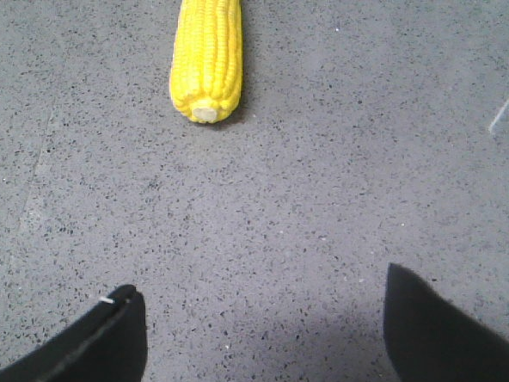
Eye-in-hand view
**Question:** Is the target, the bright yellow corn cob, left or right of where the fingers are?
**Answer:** left

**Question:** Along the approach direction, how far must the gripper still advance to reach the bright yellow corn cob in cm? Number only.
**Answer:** 21.2

